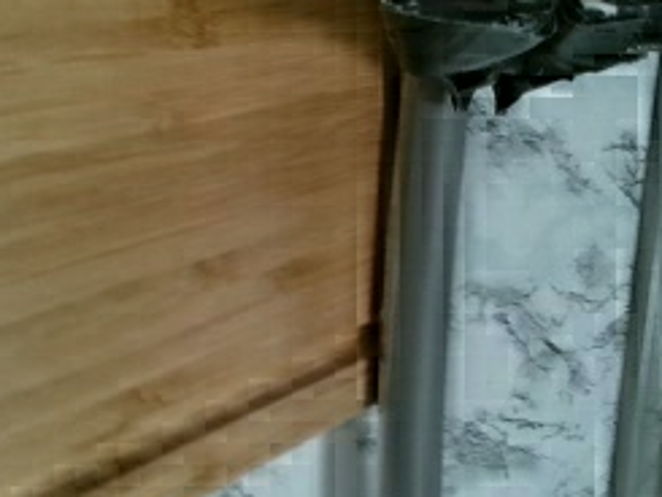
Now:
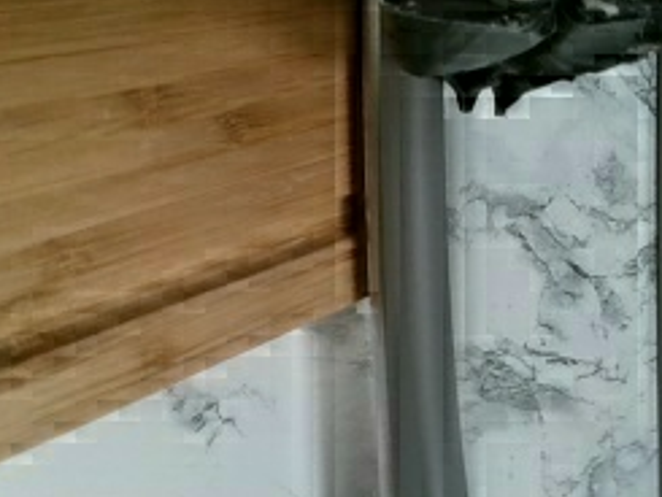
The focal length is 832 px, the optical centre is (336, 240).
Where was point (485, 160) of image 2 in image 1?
[482, 261]
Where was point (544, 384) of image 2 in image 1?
[513, 446]
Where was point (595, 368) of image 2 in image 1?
[558, 429]
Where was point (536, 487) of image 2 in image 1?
out of view
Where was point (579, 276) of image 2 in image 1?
[553, 352]
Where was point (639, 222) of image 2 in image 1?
[610, 301]
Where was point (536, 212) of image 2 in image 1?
[521, 300]
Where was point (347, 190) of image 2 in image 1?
[366, 319]
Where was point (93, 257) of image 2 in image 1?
[162, 397]
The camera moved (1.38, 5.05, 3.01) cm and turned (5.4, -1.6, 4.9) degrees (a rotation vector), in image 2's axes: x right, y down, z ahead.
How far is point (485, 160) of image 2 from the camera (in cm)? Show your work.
In image 1: (482, 261)
Lens distortion: small
With the camera's turn undone = (482, 261) rotated by (-5.4, 1.6, -4.9) degrees = (512, 326)
Parallax in y = 326 - 160 = 166 px
Pixels from centre = 326 - 240 = 86 px
Depth = (focal length * move down - pixels from centre * move ahead) / parallax = (832 * 5.05 - 86 * 3.01) / 166 = (4201.6 - 258.86) / 166 = 3942.74 / 166 = 23.8 cm
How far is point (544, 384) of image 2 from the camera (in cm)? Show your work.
In image 1: (513, 446)
Lens distortion: small
With the camera's turn undone = (513, 446) rotated by (-5.4, 1.6, -4.9) degrees = (564, 515)
Parallax in y = 515 - 384 = 131 px
Pixels from centre = 515 - 240 = 275 px
Depth = (focal length * move down - pixels from centre * move ahead) / parallax = (832 * 5.05 - 275 * 3.01) / 131 = (4201.6 - 827.75) / 131 = 3373.85 / 131 = 25.8 cm
